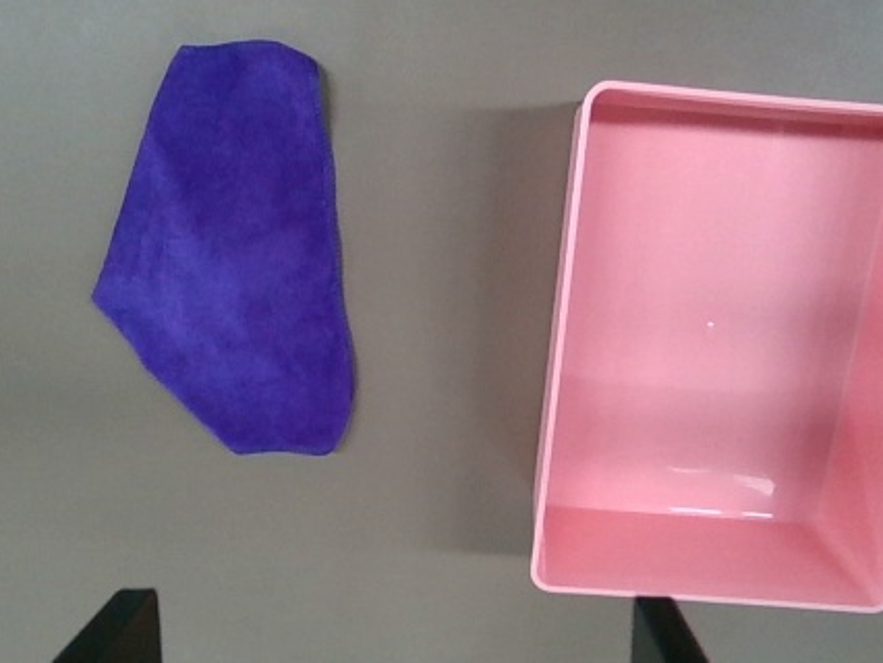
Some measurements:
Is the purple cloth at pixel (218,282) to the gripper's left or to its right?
left

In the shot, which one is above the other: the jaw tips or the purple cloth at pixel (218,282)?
the purple cloth at pixel (218,282)

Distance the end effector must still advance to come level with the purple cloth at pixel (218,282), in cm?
40.5 cm

